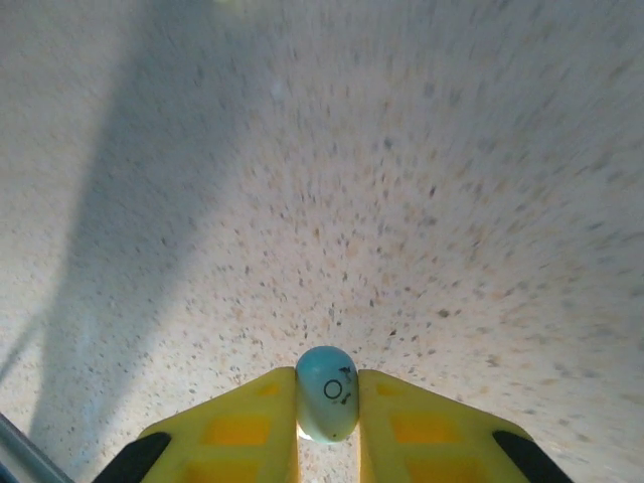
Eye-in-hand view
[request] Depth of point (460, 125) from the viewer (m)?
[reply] I'd say 0.153 metres.
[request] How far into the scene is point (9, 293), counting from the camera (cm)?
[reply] 37.0 centimetres from the camera.
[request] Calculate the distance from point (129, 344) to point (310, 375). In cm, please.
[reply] It comes to 22.3 centimetres.
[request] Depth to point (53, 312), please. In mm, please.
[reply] Roughly 321 millimetres from the viewpoint.
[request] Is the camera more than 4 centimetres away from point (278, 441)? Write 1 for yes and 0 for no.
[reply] 1
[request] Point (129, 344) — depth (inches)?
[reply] Depth: 10.4 inches.
